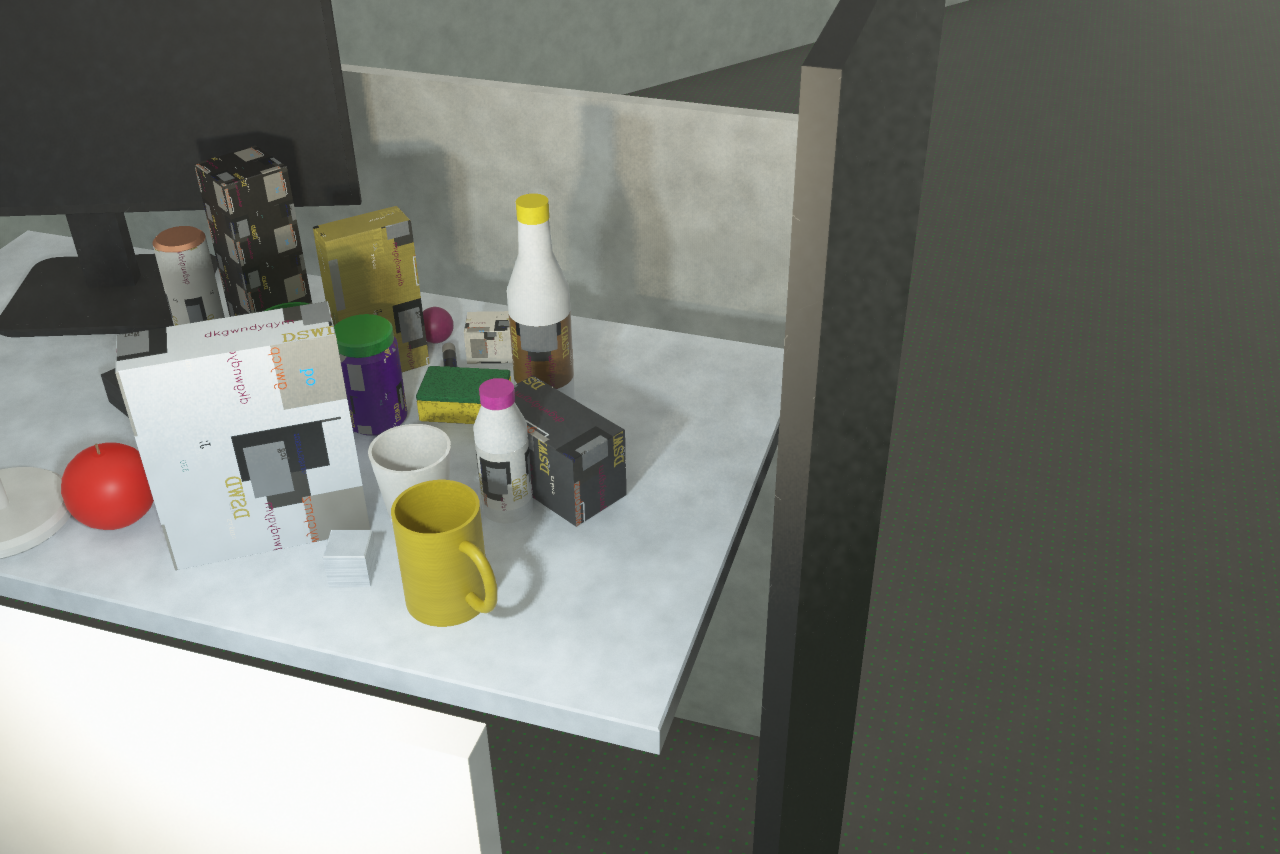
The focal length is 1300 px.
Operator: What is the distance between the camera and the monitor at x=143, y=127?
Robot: It's 1.39 metres away.
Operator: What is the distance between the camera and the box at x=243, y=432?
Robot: It's 1.08 metres away.
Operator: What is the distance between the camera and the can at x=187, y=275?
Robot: It's 1.35 metres away.
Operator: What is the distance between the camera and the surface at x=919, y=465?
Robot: It's 2.62 metres away.
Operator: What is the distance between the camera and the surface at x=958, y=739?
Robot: It's 2.06 metres away.
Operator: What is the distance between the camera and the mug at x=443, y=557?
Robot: It's 1.03 metres away.
